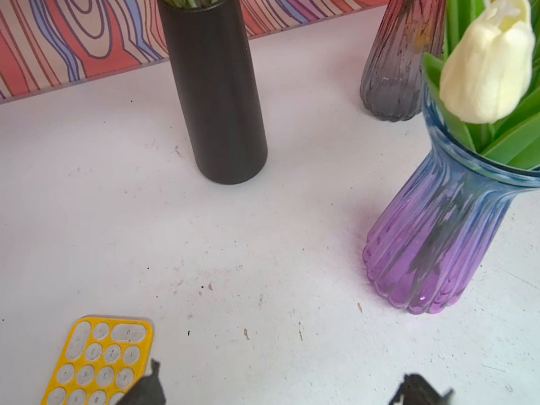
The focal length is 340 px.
- direct distance the yellow tulip at column 484, row 82–the black vase at column 206, row 37: 23.9 cm.
- width (the black vase at column 206, row 37): 8.0 cm.
- max dimension of the black vase at column 206, row 37: 19.8 cm.
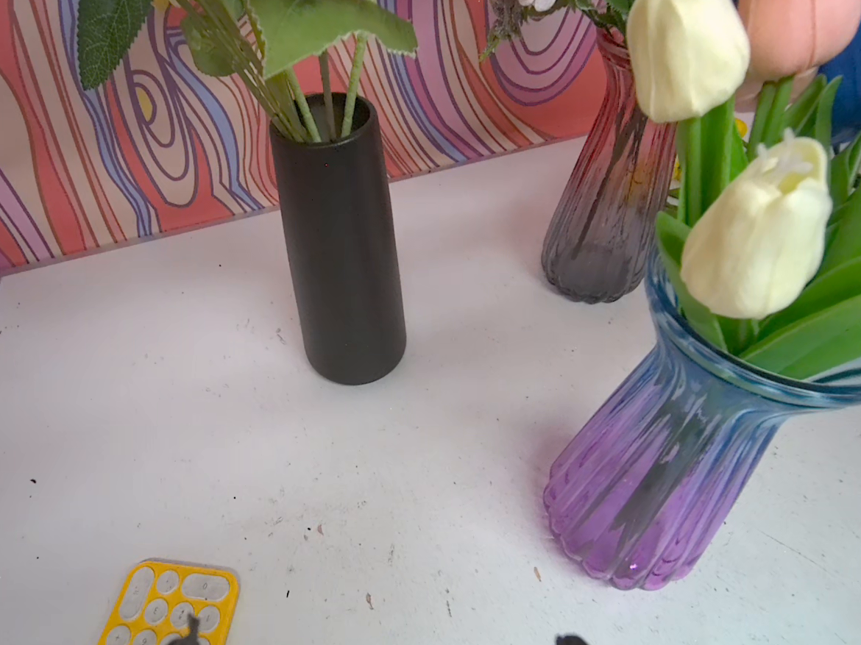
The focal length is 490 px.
- direct distance the yellow calculator at column 170, row 590–the black vase at column 332, row 177: 29.4 cm.
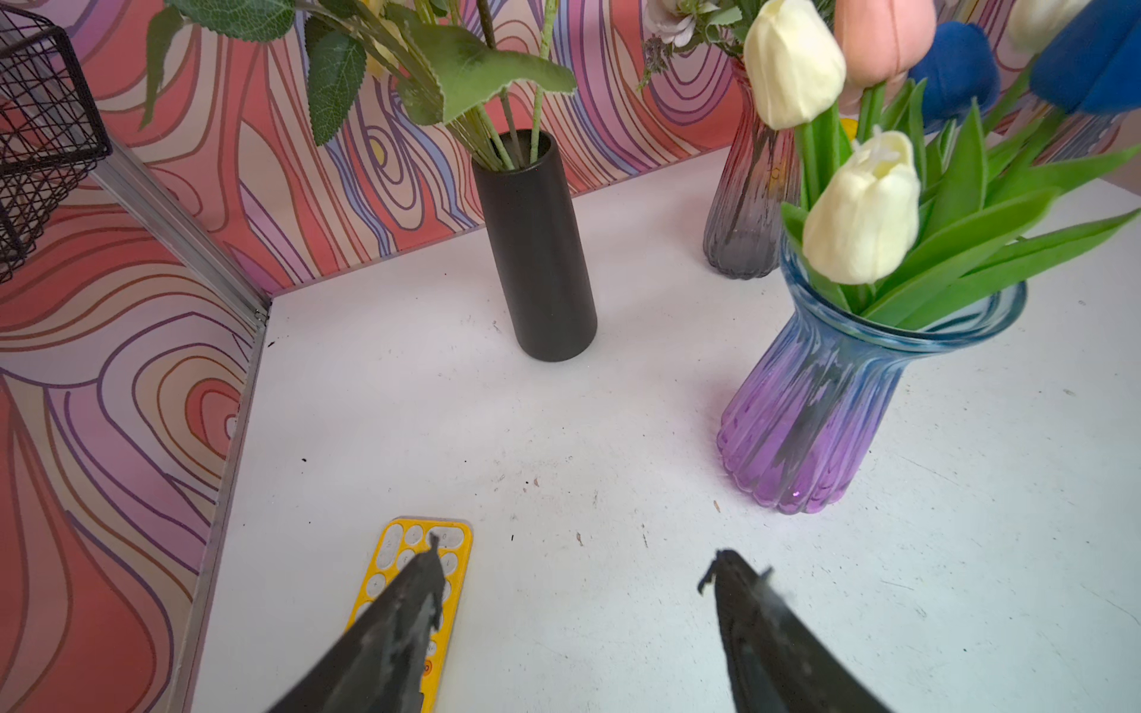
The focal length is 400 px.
- direct distance the yellow calculator at column 406, row 536–the black vase at column 529, row 211: 28.9 cm.
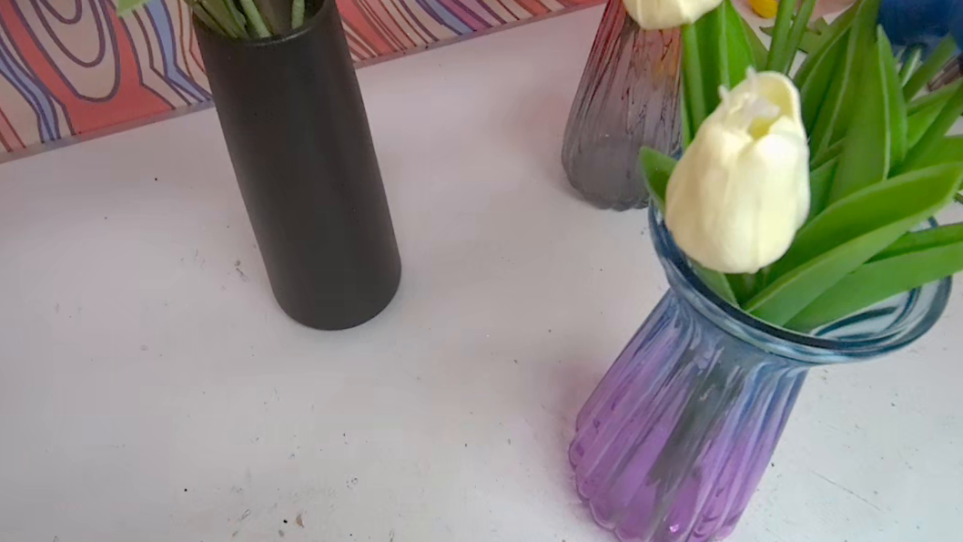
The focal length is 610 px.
- direct distance the black vase at column 288, row 95–the purple vase at column 682, row 421: 24.0 cm.
